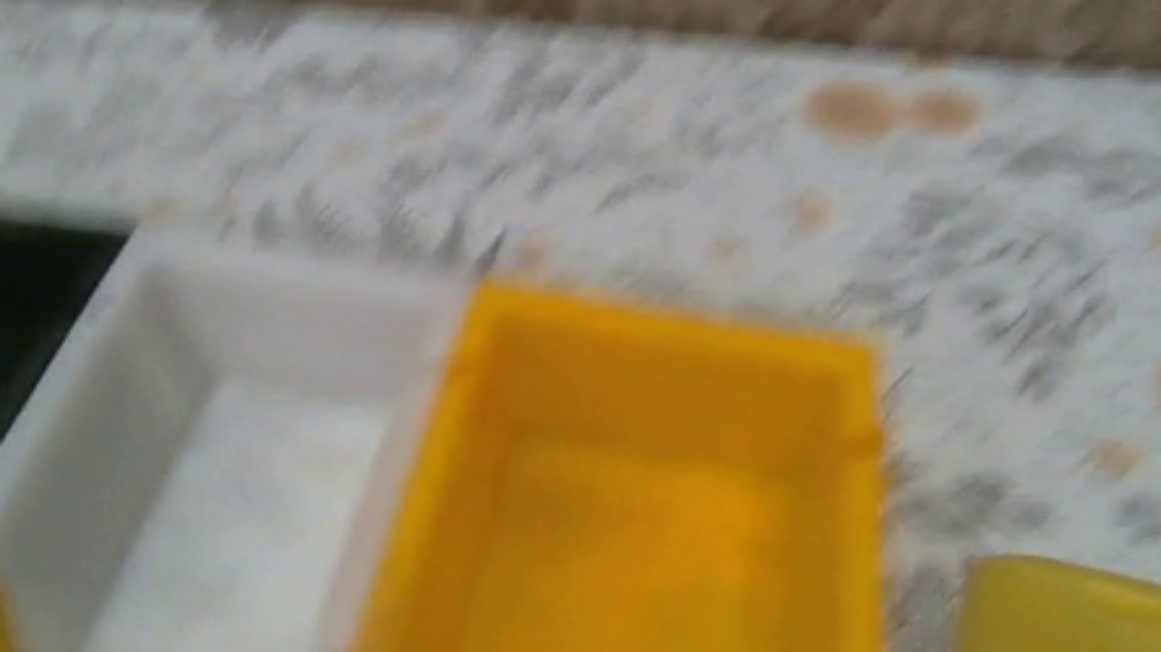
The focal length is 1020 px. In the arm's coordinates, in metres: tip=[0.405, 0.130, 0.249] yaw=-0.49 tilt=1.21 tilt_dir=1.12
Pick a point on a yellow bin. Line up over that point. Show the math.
Yellow bin: at (617, 648)
Where the gripper would land: below the picture
Offset right in the picture ≈ 0.021 m
Offset up in the picture ≈ 0.084 m
Picture right, in the arm's axes = (cos(yaw), sin(yaw)) = (cos(-0.49), sin(-0.49)) = (0.882, -0.471)
Picture up, in the arm's axes = (-sin(yaw), cos(yaw)) = (0.471, 0.882)
Move = offset right × picture right + offset up × picture up = 0.021 × (0.882, -0.471) + 0.084 × (0.471, 0.882) = (0.058, 0.064) m
Goal = tip + move = (0.405, 0.130) + (0.058, 0.064) = (0.463, 0.194) m
Length of the move = √(0.058² + 0.064²) = 0.086 m
Already lined up (within 0.02 m)? 0.086 ≥ 0.02, so no
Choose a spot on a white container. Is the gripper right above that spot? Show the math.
White container: at (199, 460)
Where the gripper would land: below the picture
Offset right in the picture ≈ -0.123 m
Offset up in the picture ≈ 0.159 m
Picture right, in the arm's axes = (cos(yaw), sin(yaw)) = (cos(-0.49), sin(-0.49)) = (0.882, -0.471)
Picture up, in the arm's axes = (-sin(yaw), cos(yaw)) = (0.471, 0.882)
Move = offset right × picture right + offset up × picture up = -0.123 × (0.882, -0.471) + 0.159 × (0.471, 0.882) = (-0.034, 0.198) m
Goal = tip + move = (0.405, 0.130) + (-0.034, 0.198) = (0.371, 0.328) m
Length of the move = √((-0.034)² + 0.198²) = 0.201 m
Lined up (within 0.02 m)? 0.201 ≥ 0.02, so no
